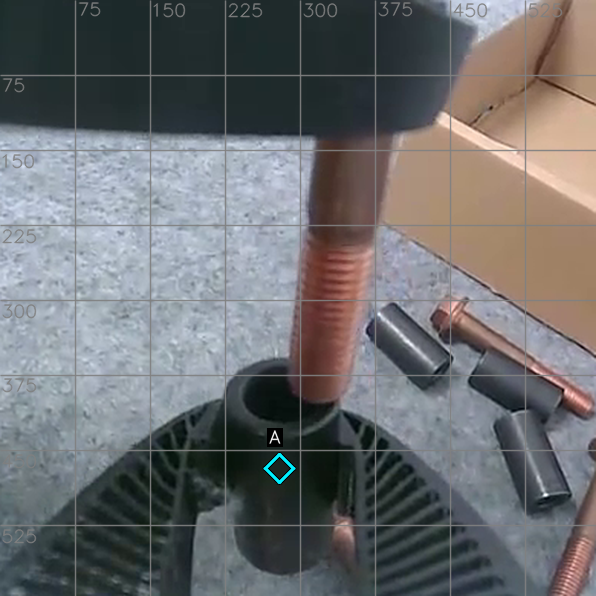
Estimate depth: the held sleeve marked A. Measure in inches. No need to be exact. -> 4 inches
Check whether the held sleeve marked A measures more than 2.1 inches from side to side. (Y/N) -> N
